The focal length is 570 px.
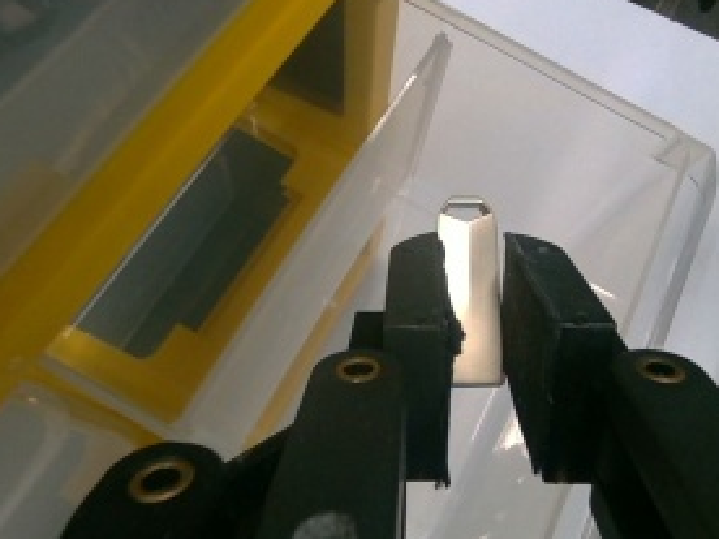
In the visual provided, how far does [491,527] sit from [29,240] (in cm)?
25.5

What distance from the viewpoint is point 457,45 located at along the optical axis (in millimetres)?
149

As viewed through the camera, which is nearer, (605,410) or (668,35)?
(605,410)

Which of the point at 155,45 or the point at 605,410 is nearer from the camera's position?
the point at 605,410

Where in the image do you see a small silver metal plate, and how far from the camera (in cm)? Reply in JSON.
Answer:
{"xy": [475, 240], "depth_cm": 9.9}

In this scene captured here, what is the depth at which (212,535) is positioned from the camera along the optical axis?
2.23 inches

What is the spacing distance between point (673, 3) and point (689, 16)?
49 mm

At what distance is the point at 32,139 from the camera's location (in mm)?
94

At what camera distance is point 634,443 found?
6.2 cm

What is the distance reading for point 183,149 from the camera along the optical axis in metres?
0.112

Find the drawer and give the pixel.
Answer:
(647, 225)

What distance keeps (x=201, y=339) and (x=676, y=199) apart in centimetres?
15.1

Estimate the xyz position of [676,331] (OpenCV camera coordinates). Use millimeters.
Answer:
(189, 37, 319)

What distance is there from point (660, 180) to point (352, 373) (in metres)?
0.116

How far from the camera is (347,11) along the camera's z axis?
0.161 meters

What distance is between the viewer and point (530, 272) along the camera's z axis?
88 millimetres

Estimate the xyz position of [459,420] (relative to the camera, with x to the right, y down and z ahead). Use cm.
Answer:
(5.4, 8.1, 29.9)

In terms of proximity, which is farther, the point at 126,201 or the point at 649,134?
the point at 649,134

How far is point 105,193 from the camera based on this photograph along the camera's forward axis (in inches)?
4.11
